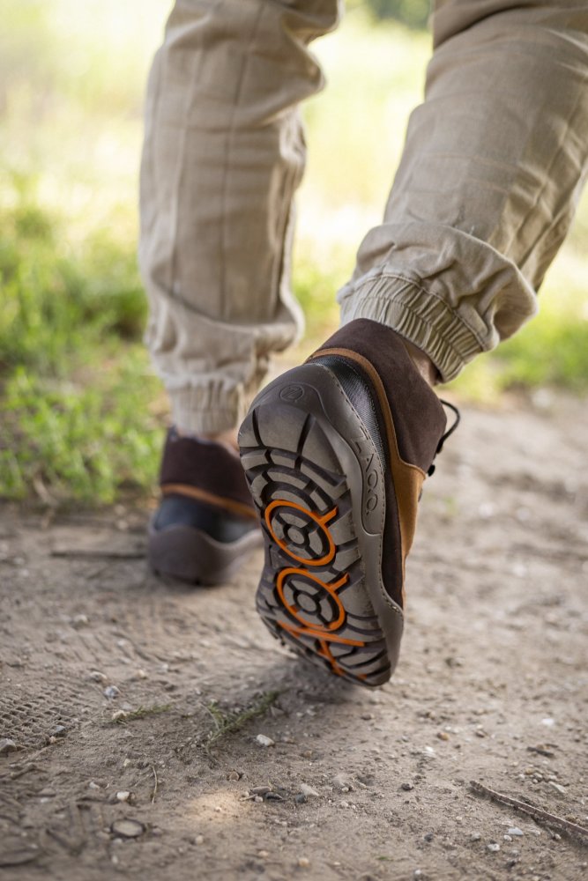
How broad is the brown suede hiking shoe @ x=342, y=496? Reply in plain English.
Width-wise, the brown suede hiking shoe @ x=342, y=496 comes in at 11.4 cm.
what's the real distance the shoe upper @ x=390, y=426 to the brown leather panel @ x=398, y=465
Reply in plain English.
A straight line from the shoe upper @ x=390, y=426 to the brown leather panel @ x=398, y=465 would be 2.8 cm long.
